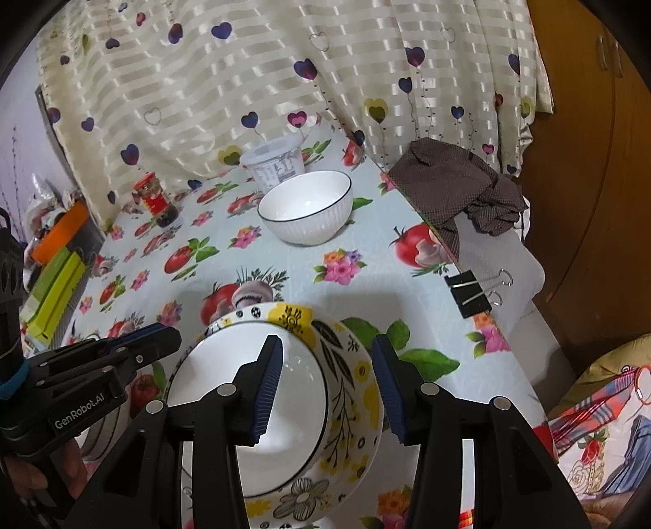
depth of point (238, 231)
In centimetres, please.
~39.8 cm
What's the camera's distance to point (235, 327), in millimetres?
~168 mm
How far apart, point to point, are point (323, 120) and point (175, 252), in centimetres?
~46.1 cm
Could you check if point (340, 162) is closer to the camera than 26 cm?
no
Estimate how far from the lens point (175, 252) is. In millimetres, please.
~417 mm
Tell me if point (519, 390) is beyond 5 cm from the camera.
yes
